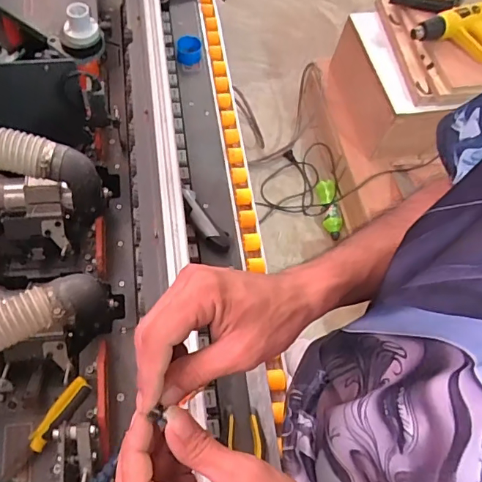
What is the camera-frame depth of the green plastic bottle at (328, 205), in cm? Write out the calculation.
Edge pixels: (323, 179), (334, 239)
Physical size across the view: about 21.7 cm
Size in pixels = sqrt((334 - 323)^2 + (239 - 179)^2) = 61 px
Focal length: about 460 px
Distance = focal length * physical size / size in pixels = 460 * 21.7 / 61 = 163.6 cm
